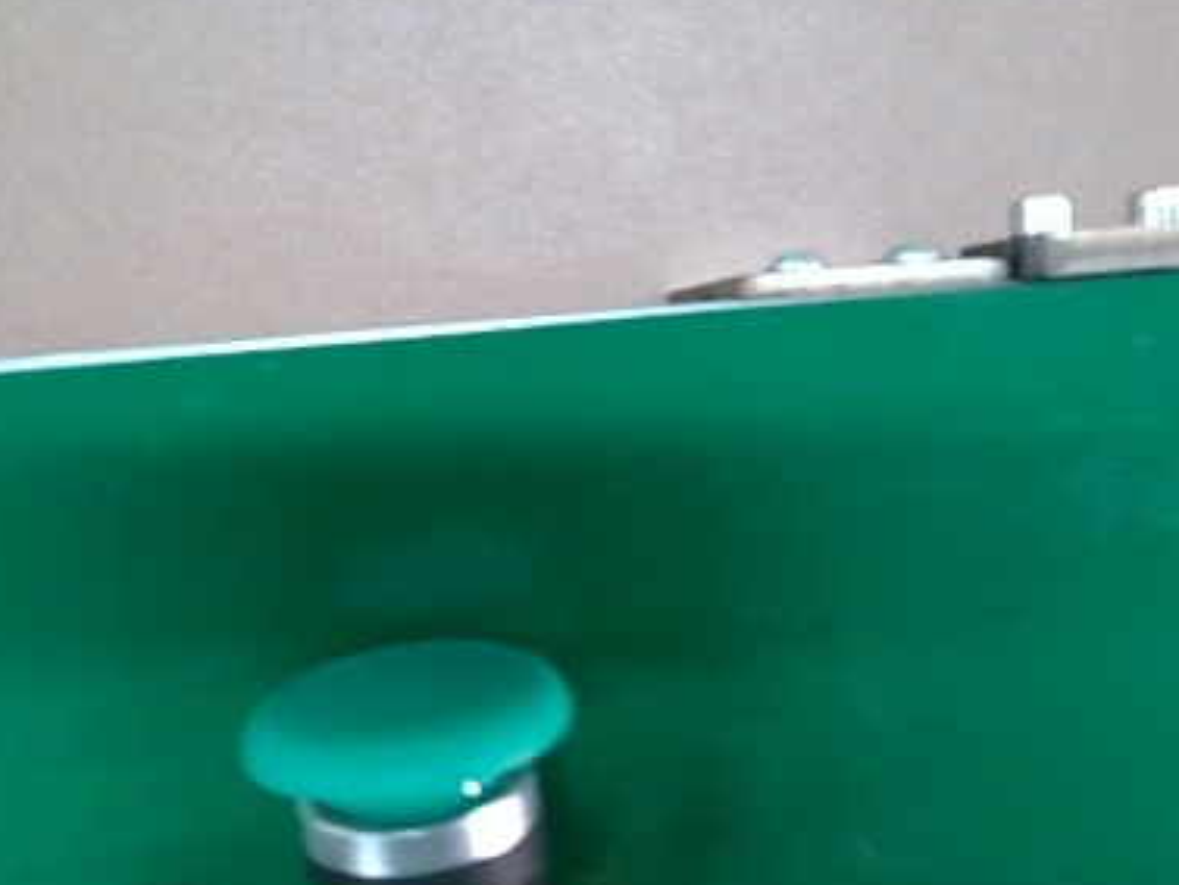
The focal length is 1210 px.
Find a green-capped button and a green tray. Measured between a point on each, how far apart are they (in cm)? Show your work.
Green-capped button: at (389, 736), depth ~ 14.2 cm
Green tray: at (1014, 636), depth ~ 15.3 cm
Gap in the image plane ~ 7.9 cm
Depth gap = 15.3 - 14.2 = 1.1 cm
Straight-line distance = sqrt(gap in the image plane**2 + depth gap**2) = sqrt(7.9**2 + 1.1**2) = 8.0 cm
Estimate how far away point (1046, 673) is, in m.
0.15
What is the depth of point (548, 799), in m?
0.16
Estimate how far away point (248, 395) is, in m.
0.15
